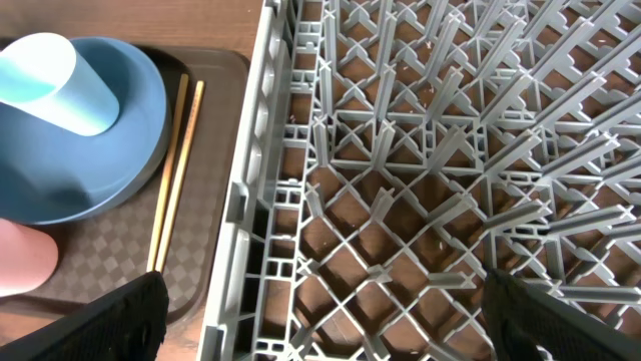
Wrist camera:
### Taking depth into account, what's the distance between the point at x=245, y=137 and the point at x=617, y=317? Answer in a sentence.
The 3D distance between the point at x=245, y=137 and the point at x=617, y=317 comes to 33.7 centimeters.

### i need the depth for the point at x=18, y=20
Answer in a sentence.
The camera sees the point at x=18, y=20 at a depth of 42.1 centimeters.

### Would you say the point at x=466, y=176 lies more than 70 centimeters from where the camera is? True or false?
false

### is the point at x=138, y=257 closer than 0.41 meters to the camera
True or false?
true

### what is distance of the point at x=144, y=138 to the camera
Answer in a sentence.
In this image, the depth of the point at x=144, y=138 is roughly 34.6 centimeters.

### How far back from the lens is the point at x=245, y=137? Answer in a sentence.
Relative to the camera, the point at x=245, y=137 sits at a depth of 23.8 centimeters.

